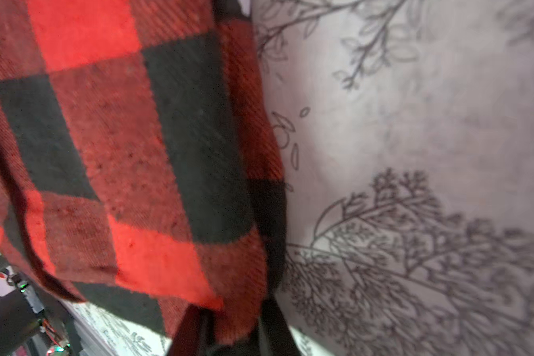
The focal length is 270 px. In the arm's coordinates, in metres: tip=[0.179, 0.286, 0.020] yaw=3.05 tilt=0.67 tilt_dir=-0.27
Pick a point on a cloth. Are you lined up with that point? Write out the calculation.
Cloth: at (72, 39)
Spot straight below the gripper: (244, 281)
Error right in the image ≈ -0.028 m
Error up in the image ≈ 0.080 m
Image right, in the arm's axes = (cos(yaw), sin(yaw)) = (cos(3.05), sin(3.05)) = (-0.996, 0.091)
Image up, in the arm's axes = (-sin(yaw), cos(yaw)) = (-0.091, -0.996)
Move = error right × image right + error up × image up = -0.028 × (-0.996, 0.091) + 0.080 × (-0.091, -0.996) = (0.021, -0.082) m
New position = tip + move = (0.179, 0.286) + (0.021, -0.082) = (0.200, 0.204) m
Distance to move = √(0.021² + (-0.082)²) = 0.085 m
Lined up (within 0.02 m)? 0.085 ≥ 0.02, so no
